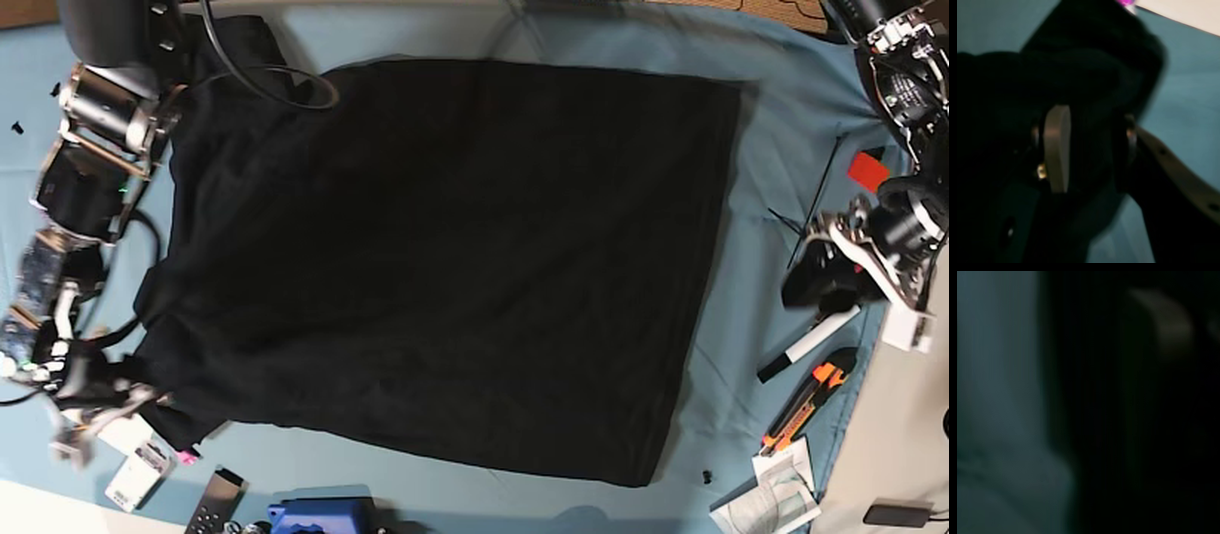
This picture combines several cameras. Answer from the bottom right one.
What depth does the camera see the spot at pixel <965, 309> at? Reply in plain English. The spot at pixel <965, 309> lies at roughly 23.2 cm from the camera.
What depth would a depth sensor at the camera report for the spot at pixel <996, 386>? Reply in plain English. In this image, the depth of the spot at pixel <996, 386> is roughly 23.3 cm.
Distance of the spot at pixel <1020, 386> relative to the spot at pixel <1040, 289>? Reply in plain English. The vector from the spot at pixel <1040, 289> to the spot at pixel <1020, 386> has a length of 5.6 cm.
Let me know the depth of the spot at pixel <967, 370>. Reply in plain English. From where the picture was taken, the spot at pixel <967, 370> is about 22.8 cm away.
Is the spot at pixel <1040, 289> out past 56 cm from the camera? No.
